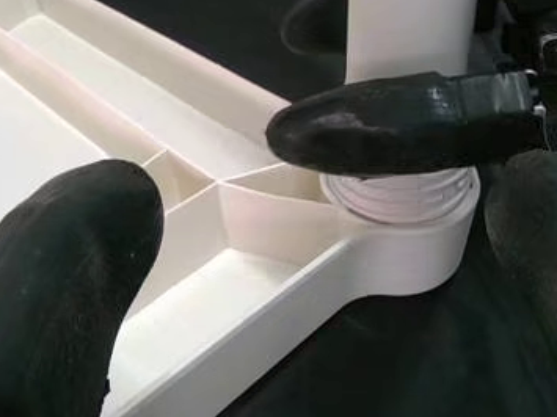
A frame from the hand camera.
Operator: Range to point <195, 268>? Use cm. Tell me briefly.
Robot: Depth: 22.7 cm.
Operator: What depth would a depth sensor at the camera report for point <25, 253>? Use cm. Tell me briefly.
Robot: Point <25, 253> sits about 6.8 cm away.
Operator: how far away is point <145, 115> from the camera in this shot
Use cm. Tell me briefly.
Robot: 29.5 cm from the camera.
Operator: Between point <469, 358> and point <537, 54>, which is at greater depth? Tell me briefly.
Robot: My answer is point <469, 358>.
Operator: What distance is point <261, 279> from the camera at? Use cm. Tell me briefly.
Robot: About 22.5 cm from the camera.
